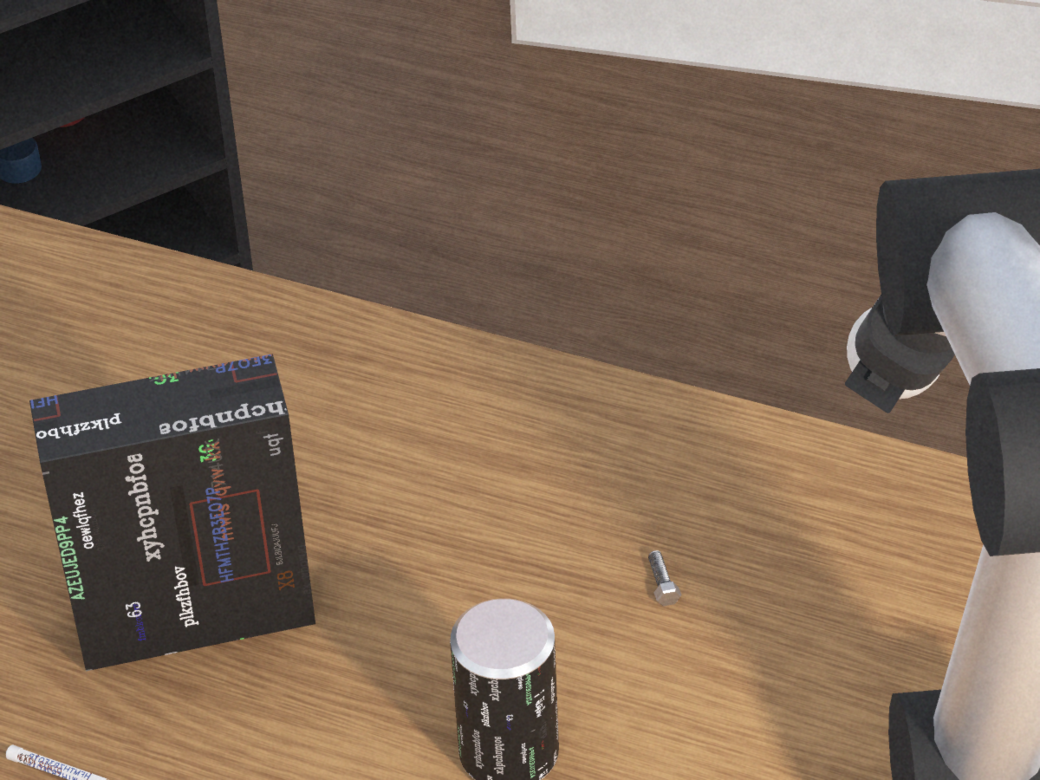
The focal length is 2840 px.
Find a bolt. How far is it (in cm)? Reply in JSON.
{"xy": [663, 581], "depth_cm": 196.2}
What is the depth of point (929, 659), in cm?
191.9
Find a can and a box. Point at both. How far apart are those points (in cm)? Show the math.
Can: at (505, 691), depth ≈ 177.6 cm
Box: at (176, 510), depth ≈ 184.9 cm
Difference across the image ≈ 24.1 cm
Depth difference = 184.9 - 177.6 = 7.3 cm
Straight-line distance = √(difference across the image² + depth difference²) = √(24.1² + 7.3²) = 25.2 cm
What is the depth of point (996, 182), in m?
1.643
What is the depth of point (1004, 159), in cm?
342.1
